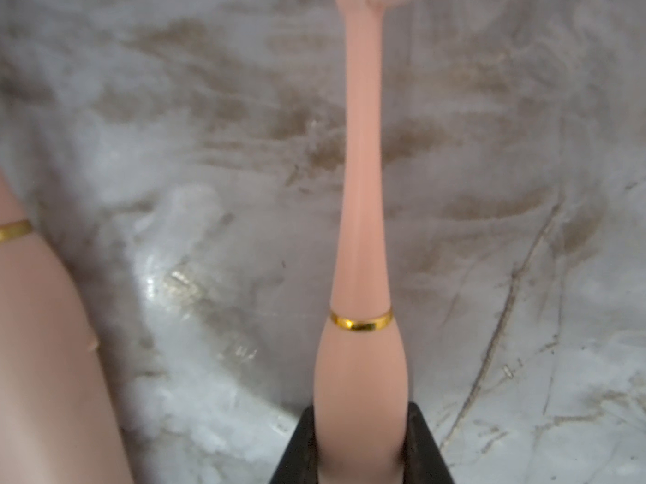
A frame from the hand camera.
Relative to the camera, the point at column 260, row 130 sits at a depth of 69 mm.
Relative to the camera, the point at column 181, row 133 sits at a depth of 70 mm.
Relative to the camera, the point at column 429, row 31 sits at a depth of 62 mm.
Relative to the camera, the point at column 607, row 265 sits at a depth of 75 mm.
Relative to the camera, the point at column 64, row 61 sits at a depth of 67 mm.
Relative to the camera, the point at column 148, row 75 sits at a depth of 67 mm.
